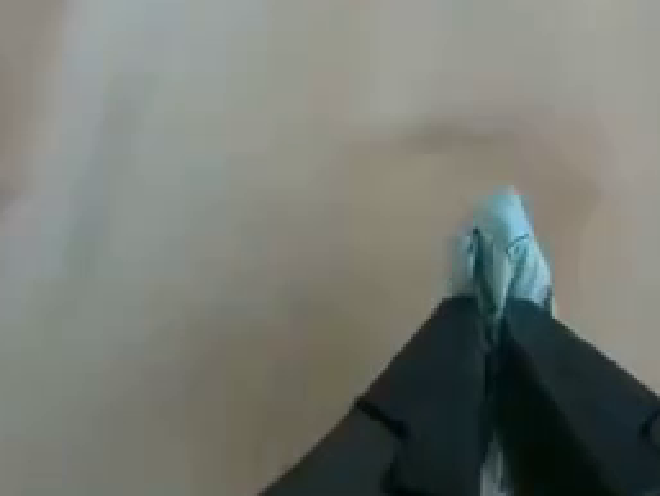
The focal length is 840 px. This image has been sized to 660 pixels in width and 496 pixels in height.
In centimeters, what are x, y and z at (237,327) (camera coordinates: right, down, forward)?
(-1.3, 1.1, 12.3)

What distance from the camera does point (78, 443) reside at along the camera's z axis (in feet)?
0.390

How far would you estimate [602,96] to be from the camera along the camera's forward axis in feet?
0.434

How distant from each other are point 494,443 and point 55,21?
0.087 metres

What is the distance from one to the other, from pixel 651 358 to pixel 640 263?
0.049 feet

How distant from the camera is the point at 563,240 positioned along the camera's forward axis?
0.128m

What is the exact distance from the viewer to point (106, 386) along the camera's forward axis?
12.0cm

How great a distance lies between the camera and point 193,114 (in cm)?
12.7

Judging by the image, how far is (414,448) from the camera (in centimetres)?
6.8

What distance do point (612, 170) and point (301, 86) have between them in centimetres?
5.1

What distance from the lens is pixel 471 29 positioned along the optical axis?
5.21 inches

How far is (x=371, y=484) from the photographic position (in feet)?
0.207

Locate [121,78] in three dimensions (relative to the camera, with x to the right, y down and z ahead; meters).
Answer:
(-0.030, -0.025, 0.127)

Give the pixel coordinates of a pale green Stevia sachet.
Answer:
[504, 245]

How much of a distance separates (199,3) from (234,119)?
0.019m
